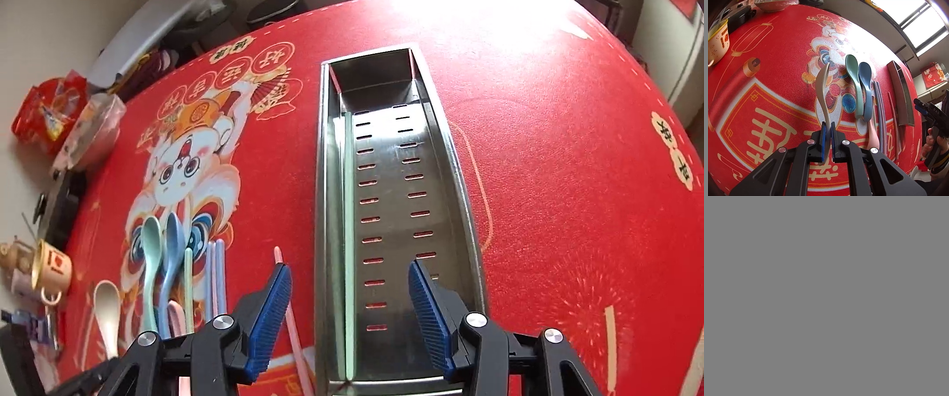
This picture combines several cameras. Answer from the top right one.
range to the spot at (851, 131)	16 centimeters.
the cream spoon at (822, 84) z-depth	12 centimeters.
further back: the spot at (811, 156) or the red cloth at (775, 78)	The red cloth at (775, 78).
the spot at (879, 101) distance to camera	22 centimeters.
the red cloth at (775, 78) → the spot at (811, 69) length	7 centimeters.
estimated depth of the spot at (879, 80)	25 centimeters.
